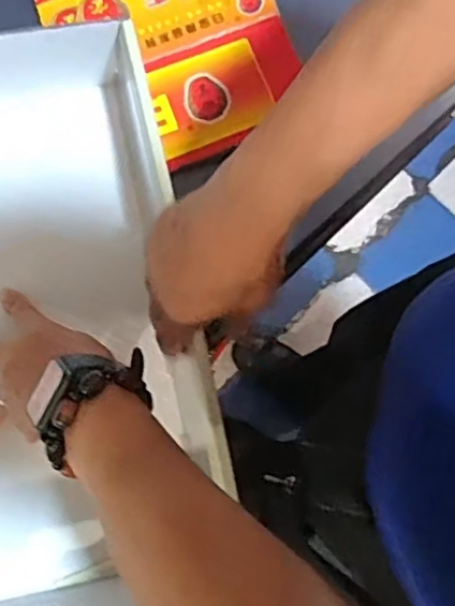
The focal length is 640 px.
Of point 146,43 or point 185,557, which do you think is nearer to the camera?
point 185,557

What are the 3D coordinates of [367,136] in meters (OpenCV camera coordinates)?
(0.072, -0.089, 0.349)

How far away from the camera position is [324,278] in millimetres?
1380

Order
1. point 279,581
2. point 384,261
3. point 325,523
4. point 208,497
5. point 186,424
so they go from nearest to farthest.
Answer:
point 279,581
point 208,497
point 325,523
point 186,424
point 384,261

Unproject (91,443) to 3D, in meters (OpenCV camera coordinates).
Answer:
(-0.074, 0.075, 0.341)

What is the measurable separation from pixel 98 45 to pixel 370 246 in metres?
1.005

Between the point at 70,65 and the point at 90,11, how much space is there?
0.326 feet

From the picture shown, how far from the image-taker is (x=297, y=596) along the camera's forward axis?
0.862ft

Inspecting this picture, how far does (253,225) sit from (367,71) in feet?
0.329

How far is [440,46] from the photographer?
1.054ft

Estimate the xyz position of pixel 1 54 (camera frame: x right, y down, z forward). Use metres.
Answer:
(-0.178, -0.197, 0.472)

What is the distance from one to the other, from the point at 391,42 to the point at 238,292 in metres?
0.161

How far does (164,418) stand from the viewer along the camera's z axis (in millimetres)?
522

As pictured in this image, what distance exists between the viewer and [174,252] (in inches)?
15.67

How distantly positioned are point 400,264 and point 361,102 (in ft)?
3.605

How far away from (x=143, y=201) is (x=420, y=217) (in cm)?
101.2

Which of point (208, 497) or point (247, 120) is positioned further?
point (247, 120)

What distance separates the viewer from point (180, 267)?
39.3 centimetres

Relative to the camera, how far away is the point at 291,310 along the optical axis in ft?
4.419

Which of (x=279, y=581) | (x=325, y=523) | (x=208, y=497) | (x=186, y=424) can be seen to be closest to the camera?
(x=279, y=581)

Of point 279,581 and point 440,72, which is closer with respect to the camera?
point 279,581

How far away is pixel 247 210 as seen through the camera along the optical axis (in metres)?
0.367

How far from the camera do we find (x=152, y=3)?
566 mm
